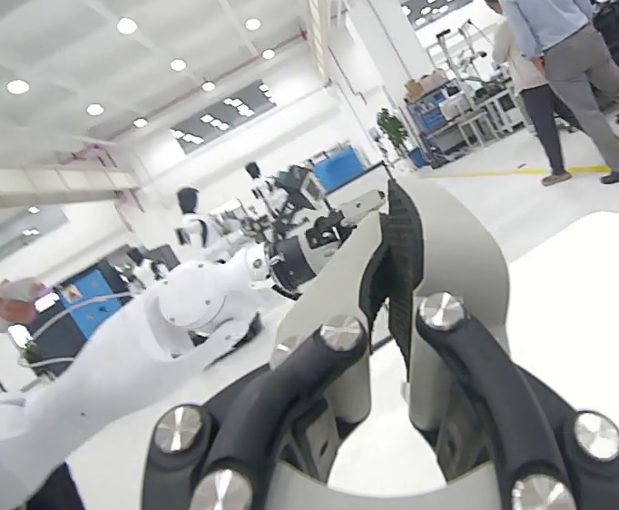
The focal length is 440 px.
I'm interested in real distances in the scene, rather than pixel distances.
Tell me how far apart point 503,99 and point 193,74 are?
4.877m

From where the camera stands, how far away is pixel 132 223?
713.1 cm

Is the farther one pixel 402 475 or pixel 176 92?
pixel 176 92

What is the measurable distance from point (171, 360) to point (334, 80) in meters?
7.265

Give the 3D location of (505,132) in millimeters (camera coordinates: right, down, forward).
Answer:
(3162, -1960, 6449)

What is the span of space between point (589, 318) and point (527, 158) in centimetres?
505.9

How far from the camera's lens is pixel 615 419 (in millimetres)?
303

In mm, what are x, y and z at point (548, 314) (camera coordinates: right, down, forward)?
(281, 71, 480)

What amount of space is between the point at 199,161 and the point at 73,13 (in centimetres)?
295.2

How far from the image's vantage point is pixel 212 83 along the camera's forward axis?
720.2 cm

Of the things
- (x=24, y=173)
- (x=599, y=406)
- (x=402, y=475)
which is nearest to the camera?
(x=599, y=406)

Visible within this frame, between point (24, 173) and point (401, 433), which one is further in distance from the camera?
point (24, 173)

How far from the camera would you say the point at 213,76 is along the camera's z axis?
7209mm

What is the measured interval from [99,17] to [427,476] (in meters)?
5.666

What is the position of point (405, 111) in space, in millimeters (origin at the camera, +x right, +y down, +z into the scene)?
(1448, -2127, 6135)

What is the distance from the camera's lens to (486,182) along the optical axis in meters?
5.119

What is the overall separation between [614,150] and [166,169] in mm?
6269

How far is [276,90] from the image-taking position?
7.227 m

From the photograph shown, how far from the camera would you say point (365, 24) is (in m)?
5.688

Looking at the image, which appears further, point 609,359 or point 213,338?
point 213,338

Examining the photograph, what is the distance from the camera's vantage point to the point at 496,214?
12.698 feet

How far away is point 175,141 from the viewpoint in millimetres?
7131

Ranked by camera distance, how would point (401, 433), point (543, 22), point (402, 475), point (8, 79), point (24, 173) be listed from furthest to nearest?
point (24, 173), point (8, 79), point (543, 22), point (401, 433), point (402, 475)
